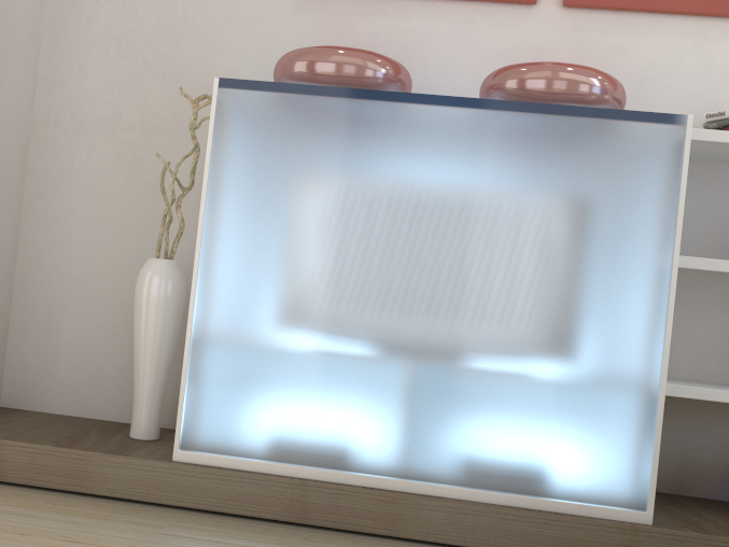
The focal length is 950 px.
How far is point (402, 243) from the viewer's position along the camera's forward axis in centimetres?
337

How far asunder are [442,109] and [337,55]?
0.45 metres

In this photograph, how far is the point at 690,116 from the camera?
10.9 feet

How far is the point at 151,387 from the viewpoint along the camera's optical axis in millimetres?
3732

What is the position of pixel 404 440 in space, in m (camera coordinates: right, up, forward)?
(0.14, -0.58, 3.35)

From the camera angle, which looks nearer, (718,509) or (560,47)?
(718,509)

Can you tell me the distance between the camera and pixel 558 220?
131 inches

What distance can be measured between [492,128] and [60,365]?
2143 mm

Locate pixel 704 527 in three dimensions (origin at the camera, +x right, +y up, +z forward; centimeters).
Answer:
(117, -87, 337)

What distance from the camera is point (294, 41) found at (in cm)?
410

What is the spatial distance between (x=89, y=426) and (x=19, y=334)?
1.93 feet

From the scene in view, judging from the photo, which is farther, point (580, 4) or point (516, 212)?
point (580, 4)

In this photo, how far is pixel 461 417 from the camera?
131 inches

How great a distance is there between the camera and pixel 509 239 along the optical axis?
335cm

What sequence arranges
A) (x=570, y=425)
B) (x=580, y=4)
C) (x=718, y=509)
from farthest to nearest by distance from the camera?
(x=580, y=4), (x=718, y=509), (x=570, y=425)

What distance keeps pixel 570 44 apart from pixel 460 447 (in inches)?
70.0

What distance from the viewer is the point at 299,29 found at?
4.10 metres

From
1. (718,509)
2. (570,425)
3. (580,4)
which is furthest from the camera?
(580,4)

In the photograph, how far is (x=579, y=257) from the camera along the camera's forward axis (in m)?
3.33

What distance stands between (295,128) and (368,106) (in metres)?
0.27

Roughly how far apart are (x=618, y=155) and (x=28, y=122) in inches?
98.3

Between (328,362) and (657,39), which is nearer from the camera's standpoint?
(328,362)

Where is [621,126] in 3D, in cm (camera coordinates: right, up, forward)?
(88, 50, 333)
